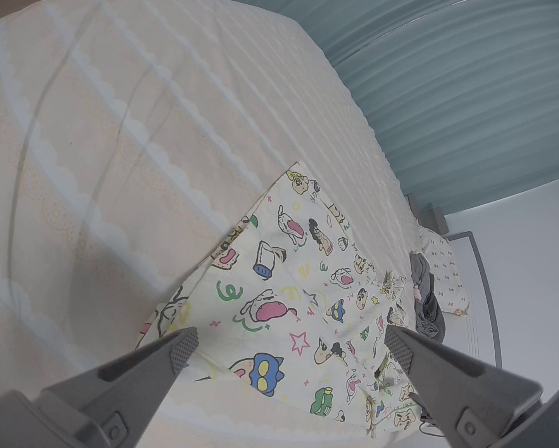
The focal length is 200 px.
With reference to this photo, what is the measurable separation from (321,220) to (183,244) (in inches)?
8.53

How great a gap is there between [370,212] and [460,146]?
138.3 cm

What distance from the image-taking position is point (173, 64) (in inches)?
7.81

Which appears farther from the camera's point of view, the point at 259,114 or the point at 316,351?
the point at 259,114

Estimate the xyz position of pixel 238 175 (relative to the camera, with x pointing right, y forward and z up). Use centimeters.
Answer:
(-4.7, 23.0, 5.7)

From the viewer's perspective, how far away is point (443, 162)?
1284 millimetres

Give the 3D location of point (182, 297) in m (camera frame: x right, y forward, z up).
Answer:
(-0.069, 0.130, -0.051)

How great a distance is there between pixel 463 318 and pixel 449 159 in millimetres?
1204

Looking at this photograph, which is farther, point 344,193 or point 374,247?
point 374,247

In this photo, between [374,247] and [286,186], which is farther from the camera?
[374,247]

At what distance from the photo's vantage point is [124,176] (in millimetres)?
136

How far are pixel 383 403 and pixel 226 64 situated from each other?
0.682 metres

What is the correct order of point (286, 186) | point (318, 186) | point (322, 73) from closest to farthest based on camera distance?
1. point (286, 186)
2. point (318, 186)
3. point (322, 73)

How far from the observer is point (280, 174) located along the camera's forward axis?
28.8cm

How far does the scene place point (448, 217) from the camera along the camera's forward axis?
1598 millimetres

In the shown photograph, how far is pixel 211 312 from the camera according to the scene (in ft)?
0.463

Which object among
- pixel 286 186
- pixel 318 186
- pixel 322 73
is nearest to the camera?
pixel 286 186

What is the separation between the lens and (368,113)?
48.85 inches

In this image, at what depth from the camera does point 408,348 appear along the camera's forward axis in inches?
2.64

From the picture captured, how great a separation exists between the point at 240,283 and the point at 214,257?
31 millimetres

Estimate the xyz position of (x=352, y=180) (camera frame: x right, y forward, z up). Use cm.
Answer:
(19.3, 51.2, 11.8)

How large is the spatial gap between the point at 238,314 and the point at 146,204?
4.57 inches

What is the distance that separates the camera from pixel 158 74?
7.11 inches
